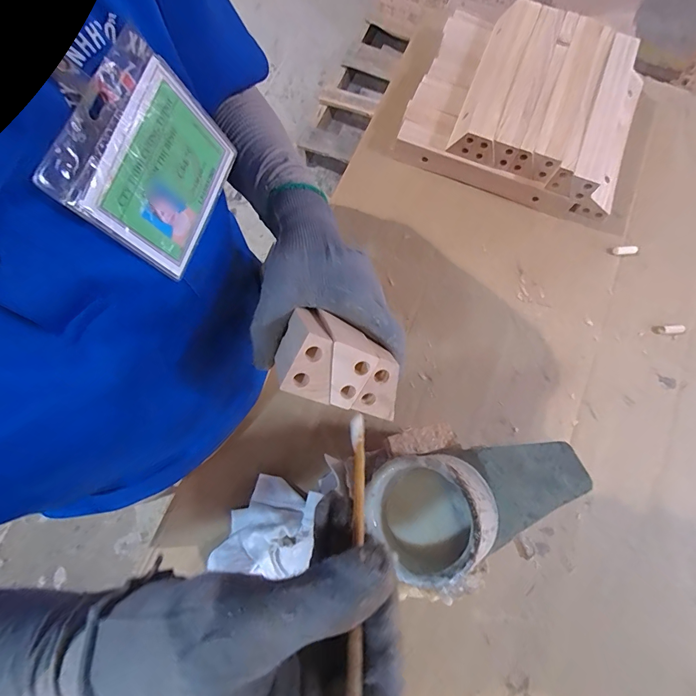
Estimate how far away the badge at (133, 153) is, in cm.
21.4
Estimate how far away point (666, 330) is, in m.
0.503
